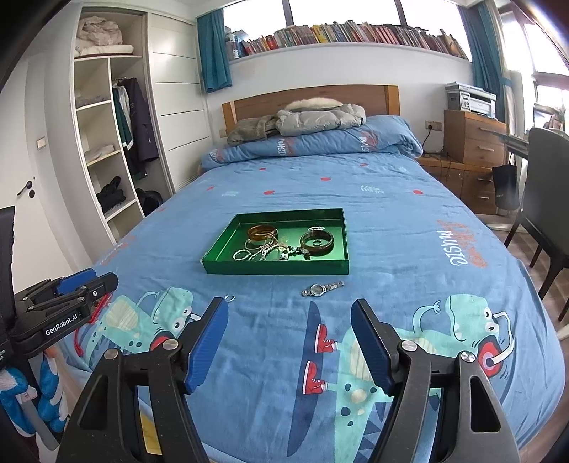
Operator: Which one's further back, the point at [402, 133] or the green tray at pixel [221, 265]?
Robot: The point at [402, 133]
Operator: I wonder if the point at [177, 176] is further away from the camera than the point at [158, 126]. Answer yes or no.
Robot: Yes
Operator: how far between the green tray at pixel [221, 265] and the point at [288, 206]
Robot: 334 millimeters
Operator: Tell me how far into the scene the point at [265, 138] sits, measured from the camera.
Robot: 1389 millimeters
